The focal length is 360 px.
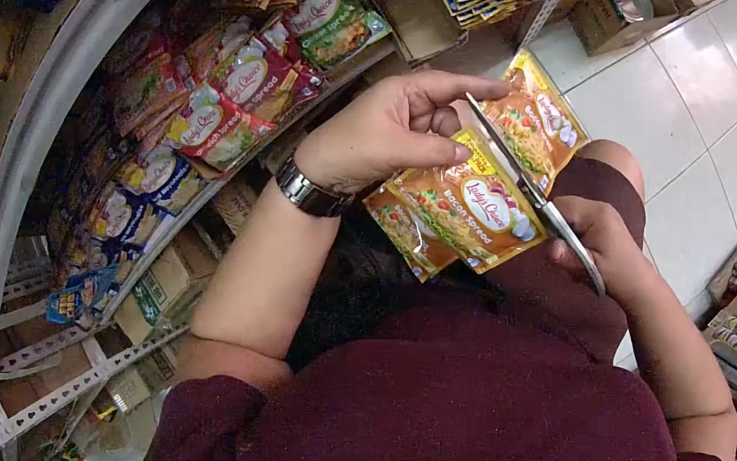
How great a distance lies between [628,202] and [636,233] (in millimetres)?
44

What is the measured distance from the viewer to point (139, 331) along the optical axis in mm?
612

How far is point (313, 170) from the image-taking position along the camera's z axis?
23.4 centimetres

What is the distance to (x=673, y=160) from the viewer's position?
752mm

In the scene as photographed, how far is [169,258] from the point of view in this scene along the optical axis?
1.994 feet

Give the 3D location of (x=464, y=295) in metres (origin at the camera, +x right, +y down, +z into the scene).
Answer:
(0.100, 0.068, 0.360)

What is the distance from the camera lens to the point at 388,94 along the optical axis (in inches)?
8.57

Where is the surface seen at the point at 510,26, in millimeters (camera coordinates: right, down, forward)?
(367, -567, 800)

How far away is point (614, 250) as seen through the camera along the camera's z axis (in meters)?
0.223

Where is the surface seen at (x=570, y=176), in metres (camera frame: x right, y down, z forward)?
(0.259, -0.073, 0.405)

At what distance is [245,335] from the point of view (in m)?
0.265

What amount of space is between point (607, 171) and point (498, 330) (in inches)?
10.06

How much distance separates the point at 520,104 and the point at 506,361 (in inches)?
10.32

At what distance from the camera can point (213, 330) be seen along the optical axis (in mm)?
283

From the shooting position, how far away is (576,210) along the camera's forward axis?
0.795ft
